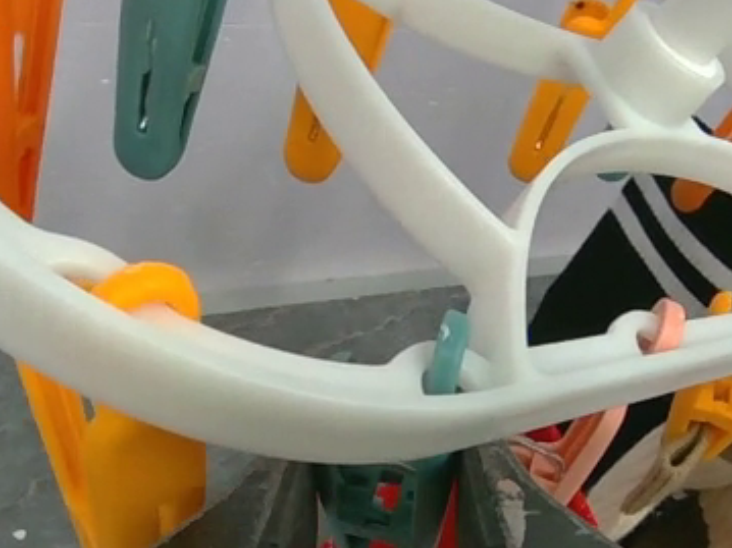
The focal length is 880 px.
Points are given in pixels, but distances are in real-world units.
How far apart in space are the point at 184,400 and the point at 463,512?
0.133 ft

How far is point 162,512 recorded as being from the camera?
122 millimetres

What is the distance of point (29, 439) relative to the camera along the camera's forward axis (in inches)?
22.99

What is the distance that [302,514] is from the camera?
0.11m

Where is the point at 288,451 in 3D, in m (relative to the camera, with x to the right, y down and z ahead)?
(-0.009, 0.021, 0.105)

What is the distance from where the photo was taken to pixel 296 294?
0.71m

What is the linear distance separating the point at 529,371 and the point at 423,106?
0.52 m

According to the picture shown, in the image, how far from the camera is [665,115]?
0.586ft

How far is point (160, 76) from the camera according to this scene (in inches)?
6.33

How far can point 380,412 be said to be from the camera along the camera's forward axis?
0.346 ft

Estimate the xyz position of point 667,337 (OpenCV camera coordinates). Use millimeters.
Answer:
(48, 10, 138)

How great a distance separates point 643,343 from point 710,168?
5.8 centimetres

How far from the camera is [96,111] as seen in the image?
54.7cm

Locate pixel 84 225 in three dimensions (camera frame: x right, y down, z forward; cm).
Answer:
(-19.2, -3.3, 61.3)

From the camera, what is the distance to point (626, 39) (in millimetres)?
177
